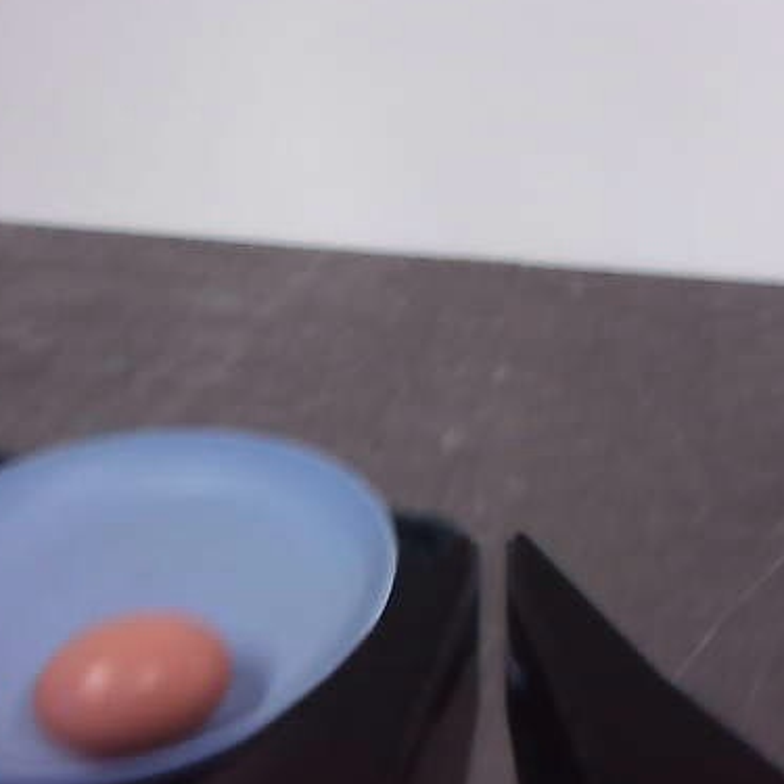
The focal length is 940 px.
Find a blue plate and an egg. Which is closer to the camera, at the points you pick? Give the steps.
Blue plate: at (245, 532), depth ≈ 41.8 cm
Egg: at (139, 682), depth ≈ 29.7 cm
Comparison: 29.7 < 41.8
Answer: egg
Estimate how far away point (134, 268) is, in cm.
72.7
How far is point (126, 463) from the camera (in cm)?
43.9
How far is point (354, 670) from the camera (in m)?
0.087
